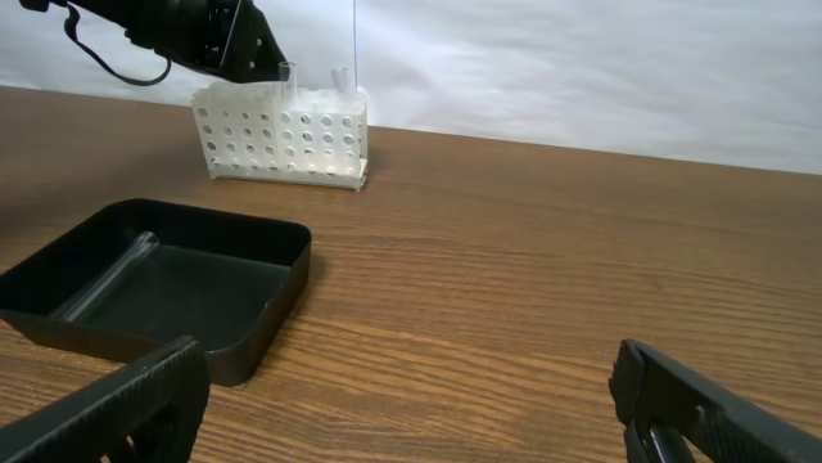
**Question:** Would at least one of these be false in the camera view: 'the test tube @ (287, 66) is right of the gripper', 'the gripper is left of the test tube'?
**Answer:** yes

**Question:** If you had to nudge the test tube out of the gripper's reach, which direction, right or left, in the camera frame would you nudge it?
**Answer:** left

